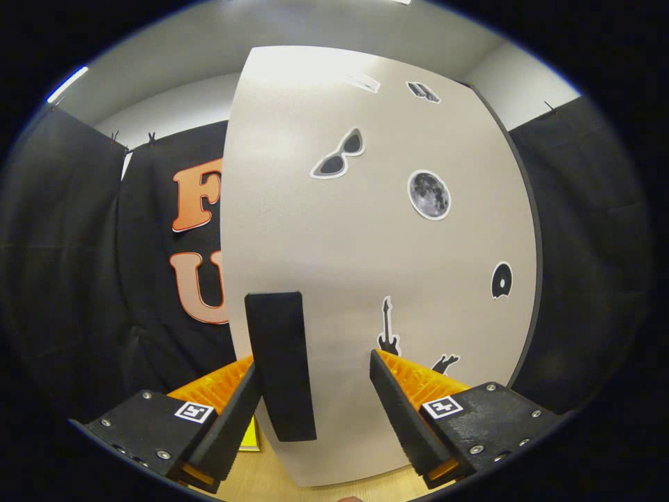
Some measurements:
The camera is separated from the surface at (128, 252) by 651 millimetres.
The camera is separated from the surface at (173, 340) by 656 millimetres.
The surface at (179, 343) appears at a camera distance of 659 millimetres.
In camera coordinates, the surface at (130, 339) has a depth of 556 millimetres.
